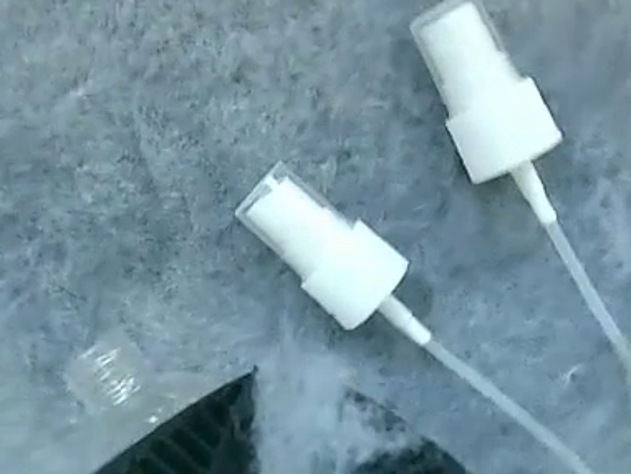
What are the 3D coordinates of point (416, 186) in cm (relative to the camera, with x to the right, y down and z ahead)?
(2.6, -1.3, 19.6)

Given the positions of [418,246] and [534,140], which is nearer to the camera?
[534,140]

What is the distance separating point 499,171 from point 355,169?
3.7 centimetres

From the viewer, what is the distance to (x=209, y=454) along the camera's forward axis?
109 mm

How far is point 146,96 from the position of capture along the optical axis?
19.1cm

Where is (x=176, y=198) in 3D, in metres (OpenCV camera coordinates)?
(-0.036, -0.010, 0.193)

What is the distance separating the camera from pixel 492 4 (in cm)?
19.3

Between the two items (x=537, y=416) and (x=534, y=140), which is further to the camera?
(x=537, y=416)

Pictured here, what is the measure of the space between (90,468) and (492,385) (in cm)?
11.2

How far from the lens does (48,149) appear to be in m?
0.191

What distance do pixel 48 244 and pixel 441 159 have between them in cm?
10.4

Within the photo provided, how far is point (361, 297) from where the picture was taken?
0.586 feet

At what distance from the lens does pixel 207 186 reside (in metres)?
0.194

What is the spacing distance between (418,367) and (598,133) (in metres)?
0.075

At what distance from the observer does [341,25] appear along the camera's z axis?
0.630ft

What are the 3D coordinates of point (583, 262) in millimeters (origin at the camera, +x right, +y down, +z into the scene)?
(70, 7, 200)

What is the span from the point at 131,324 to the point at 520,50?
122 millimetres

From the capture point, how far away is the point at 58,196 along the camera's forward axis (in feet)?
0.630

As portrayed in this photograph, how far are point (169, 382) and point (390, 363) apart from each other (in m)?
0.059

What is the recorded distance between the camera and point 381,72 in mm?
193
